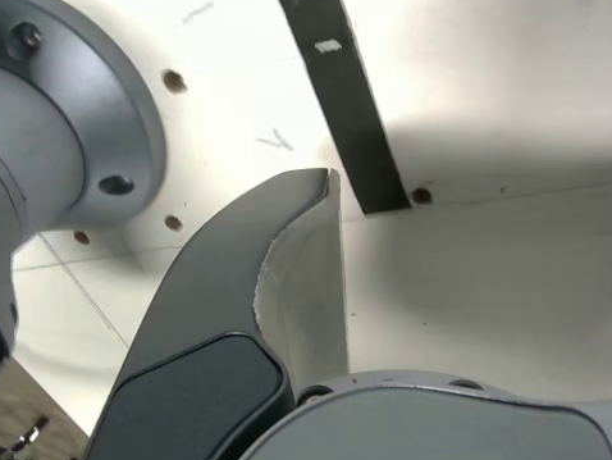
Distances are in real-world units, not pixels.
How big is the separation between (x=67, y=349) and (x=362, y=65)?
27.2cm

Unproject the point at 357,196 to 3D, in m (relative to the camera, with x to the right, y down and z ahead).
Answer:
(0.021, -0.013, 0.198)

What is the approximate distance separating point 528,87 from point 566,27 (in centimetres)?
2.0

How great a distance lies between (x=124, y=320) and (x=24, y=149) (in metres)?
0.146

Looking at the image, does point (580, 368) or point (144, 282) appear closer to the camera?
point (580, 368)

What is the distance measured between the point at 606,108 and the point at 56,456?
2.662 m

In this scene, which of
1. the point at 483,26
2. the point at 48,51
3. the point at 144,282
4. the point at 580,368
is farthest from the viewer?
the point at 144,282

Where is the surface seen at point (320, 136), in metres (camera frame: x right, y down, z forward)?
(0.006, -0.035, 0.186)

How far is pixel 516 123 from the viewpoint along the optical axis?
16.2 cm

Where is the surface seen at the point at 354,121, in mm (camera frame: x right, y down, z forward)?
(17, -39, 179)

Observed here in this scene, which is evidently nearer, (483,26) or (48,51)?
(483,26)

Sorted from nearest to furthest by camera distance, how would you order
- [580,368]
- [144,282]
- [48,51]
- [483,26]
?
[483,26] < [48,51] < [580,368] < [144,282]

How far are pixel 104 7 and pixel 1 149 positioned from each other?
0.062m

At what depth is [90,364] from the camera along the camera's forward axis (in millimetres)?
333

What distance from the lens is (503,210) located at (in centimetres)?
18.3

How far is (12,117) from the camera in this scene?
17.0 cm

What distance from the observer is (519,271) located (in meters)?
0.197

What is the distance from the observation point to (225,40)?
0.174 metres

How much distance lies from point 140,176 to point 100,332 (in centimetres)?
14.3

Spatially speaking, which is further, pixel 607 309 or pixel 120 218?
pixel 120 218

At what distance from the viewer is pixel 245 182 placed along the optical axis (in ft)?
0.686

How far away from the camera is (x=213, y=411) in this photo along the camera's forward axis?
0.066m

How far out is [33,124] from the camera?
17.5cm
